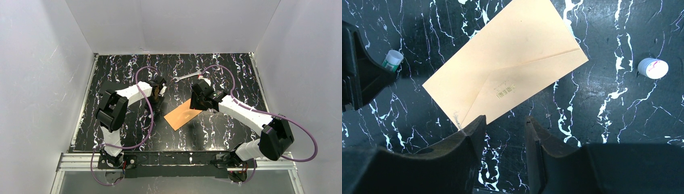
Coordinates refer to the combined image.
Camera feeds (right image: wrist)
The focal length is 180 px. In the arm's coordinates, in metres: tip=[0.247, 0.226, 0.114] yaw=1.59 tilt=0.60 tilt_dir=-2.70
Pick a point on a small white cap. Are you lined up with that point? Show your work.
Small white cap: at (653, 67)
Going straight down, the gripper lands at: (525, 89)
Offset right in the image ≈ 0.138 m
Offset up in the image ≈ 0.037 m
Image right, in the arm's axes = (cos(yaw), sin(yaw)) = (cos(1.59), sin(1.59)) = (-0.019, 1.000)
Image up, in the arm's axes = (-sin(yaw), cos(yaw)) = (-1.000, -0.019)
Move = offset right · image right + offset up · image up = 0.138 · (-0.019, 1.000) + 0.037 · (-1.000, -0.019) = (-0.040, 0.137) m
Goal = tip + move = (0.247, 0.226) + (-0.040, 0.137) = (0.207, 0.363) m
Distance to move = √((-0.040)² + 0.137²) = 0.143 m
Lined up (within 0.02 m)? 0.143 ≥ 0.02, so no
